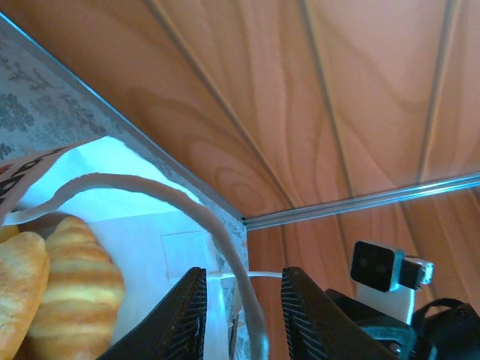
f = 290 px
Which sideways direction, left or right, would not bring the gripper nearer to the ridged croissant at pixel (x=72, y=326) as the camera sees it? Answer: Right.
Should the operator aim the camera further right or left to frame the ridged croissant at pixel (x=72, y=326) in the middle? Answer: Left.
